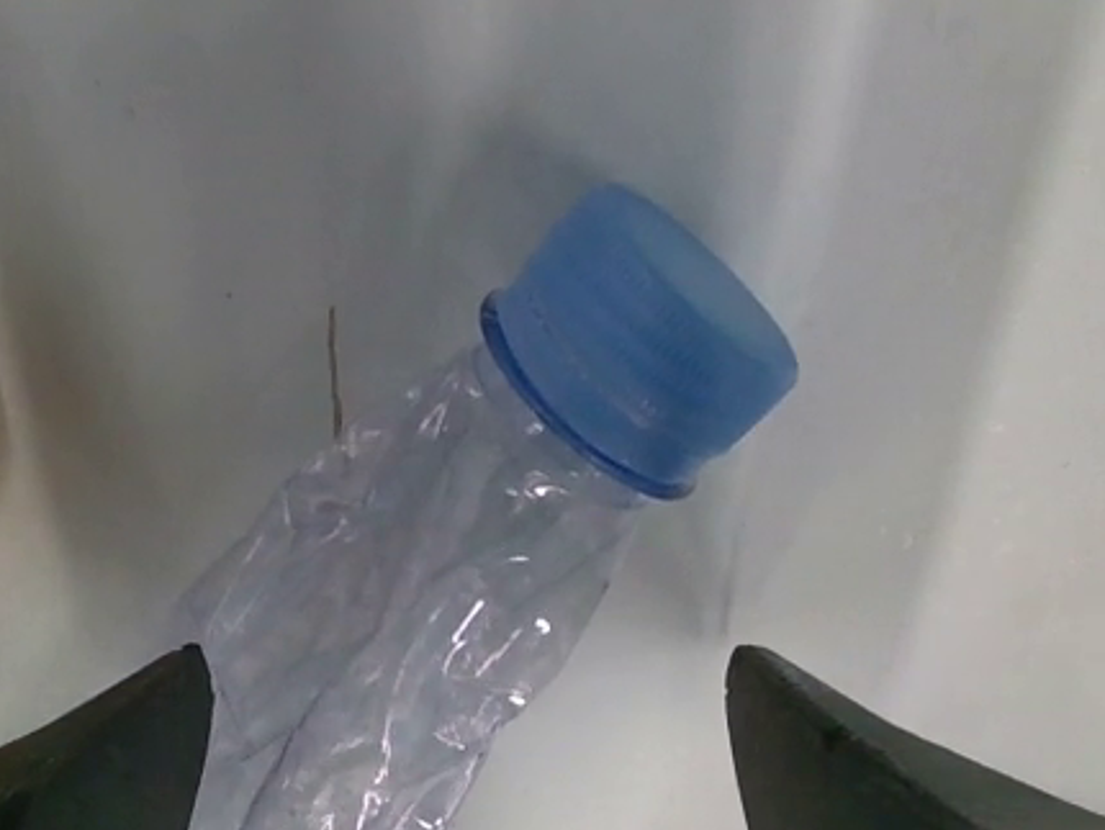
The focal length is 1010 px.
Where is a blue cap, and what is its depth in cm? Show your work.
Location: (630, 340)
Opposite edges: (540, 248), (734, 442)
Apparent size = √((734 - 540)² + (442 - 248)²) = 274 px
Real size ≈ 3.0 cm
Distance from the camera = focal length × real size / apparent size = 1010 × 3.0 / 274 = 11.1 cm
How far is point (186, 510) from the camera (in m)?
0.159
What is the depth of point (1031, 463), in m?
0.140
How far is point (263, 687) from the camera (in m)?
0.150
